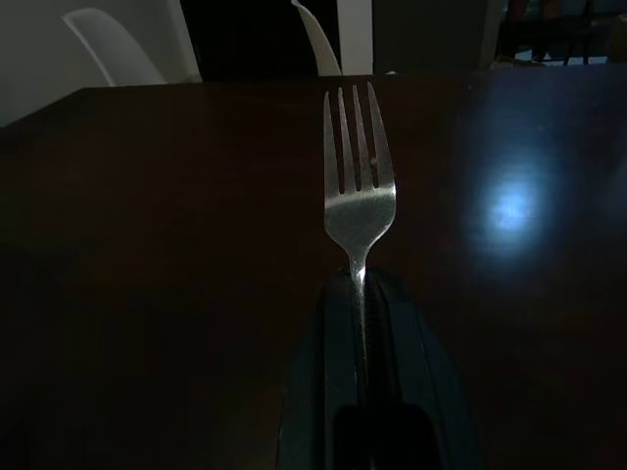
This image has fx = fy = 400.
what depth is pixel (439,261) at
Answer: around 238 mm
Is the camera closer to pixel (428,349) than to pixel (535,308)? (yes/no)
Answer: yes
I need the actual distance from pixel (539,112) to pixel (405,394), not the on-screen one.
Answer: around 411 mm
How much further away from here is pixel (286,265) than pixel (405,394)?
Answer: around 181 mm
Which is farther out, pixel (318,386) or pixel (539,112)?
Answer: pixel (539,112)
